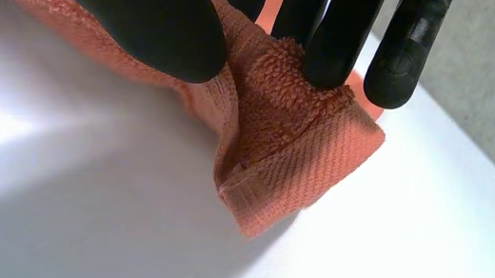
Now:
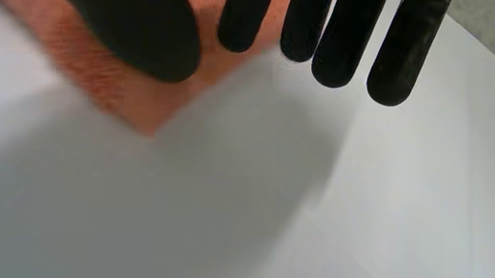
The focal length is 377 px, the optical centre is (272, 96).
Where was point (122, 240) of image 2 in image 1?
out of view
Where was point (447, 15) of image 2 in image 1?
out of view
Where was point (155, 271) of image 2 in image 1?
out of view
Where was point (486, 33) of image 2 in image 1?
out of view
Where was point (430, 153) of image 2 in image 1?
out of view
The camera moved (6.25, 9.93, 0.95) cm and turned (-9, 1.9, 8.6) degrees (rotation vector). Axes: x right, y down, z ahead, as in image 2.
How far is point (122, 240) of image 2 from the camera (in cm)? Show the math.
Same point in image 1: out of view, so can't triangulate
Depth ≈ 12.9 cm
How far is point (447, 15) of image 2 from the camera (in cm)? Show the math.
Same point in image 1: out of view, so can't triangulate
Depth ≈ 58.9 cm
